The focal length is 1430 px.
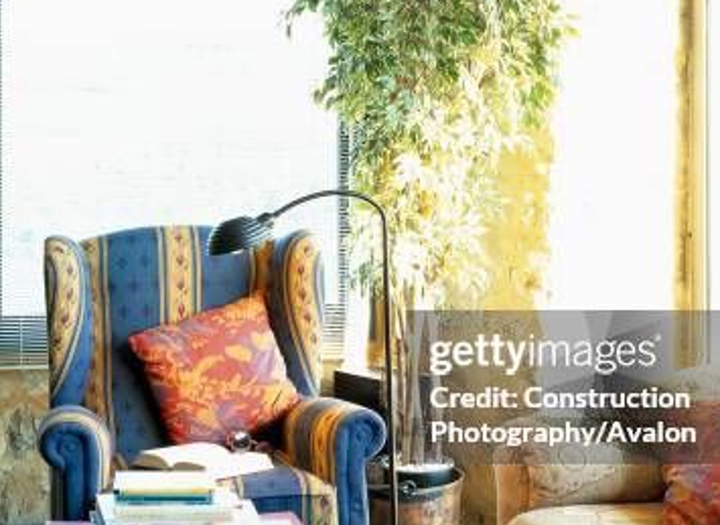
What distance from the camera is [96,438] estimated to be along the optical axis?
3.49 m

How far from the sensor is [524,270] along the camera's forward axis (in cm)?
453

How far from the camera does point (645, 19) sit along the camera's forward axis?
4.47 m

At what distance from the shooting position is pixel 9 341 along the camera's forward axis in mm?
4765

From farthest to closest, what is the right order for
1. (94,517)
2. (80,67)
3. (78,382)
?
(80,67), (78,382), (94,517)

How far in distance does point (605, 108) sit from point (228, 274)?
1.28m

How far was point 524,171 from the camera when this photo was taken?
4.53 metres

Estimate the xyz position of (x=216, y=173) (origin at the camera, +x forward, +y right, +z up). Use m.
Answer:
(4.91, -0.50, 0.31)

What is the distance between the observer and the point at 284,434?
12.9 ft

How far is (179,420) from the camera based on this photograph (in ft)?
12.7

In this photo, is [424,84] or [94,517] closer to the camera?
[94,517]

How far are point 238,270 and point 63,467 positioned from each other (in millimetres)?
974

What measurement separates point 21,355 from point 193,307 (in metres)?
0.95

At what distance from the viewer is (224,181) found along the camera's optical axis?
4917 mm

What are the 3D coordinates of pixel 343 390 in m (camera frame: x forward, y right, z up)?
(4.83, -0.06, -0.43)

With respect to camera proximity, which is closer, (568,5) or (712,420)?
(712,420)

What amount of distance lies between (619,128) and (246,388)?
1.45 meters

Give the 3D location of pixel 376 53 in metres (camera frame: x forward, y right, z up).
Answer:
(4.04, 0.05, 0.59)

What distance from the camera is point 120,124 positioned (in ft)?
15.8

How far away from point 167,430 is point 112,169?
122cm

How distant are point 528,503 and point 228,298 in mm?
1289

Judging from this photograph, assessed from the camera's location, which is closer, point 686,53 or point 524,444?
point 524,444

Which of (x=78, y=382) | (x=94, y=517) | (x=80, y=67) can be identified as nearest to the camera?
(x=94, y=517)
